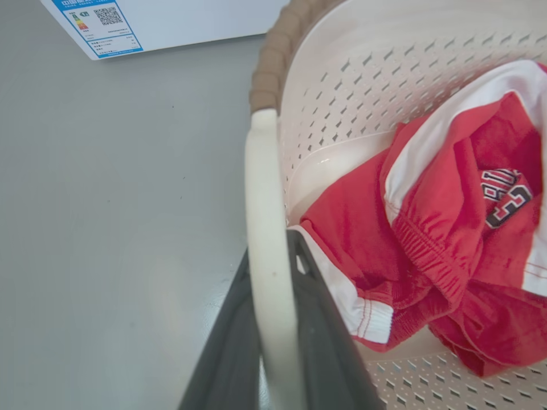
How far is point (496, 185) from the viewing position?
0.18 m

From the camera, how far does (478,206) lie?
15.7 cm

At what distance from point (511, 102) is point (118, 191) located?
0.31m

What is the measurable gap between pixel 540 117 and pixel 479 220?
0.284ft

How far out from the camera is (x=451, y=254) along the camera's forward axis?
0.15m

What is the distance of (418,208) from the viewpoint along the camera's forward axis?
156 mm

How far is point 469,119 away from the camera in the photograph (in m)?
0.17

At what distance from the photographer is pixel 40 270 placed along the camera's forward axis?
0.777 ft

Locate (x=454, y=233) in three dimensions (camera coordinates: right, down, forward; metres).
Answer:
(0.103, 0.016, 0.154)

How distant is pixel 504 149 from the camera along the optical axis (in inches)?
7.25

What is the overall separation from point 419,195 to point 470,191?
0.03 metres

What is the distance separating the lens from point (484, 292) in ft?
0.55

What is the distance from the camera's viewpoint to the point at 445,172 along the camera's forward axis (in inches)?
6.11

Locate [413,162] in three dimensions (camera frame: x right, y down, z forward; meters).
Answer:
(0.086, -0.026, 0.170)

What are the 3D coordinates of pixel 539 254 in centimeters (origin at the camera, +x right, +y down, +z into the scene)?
(15.7, 2.9, 15.4)
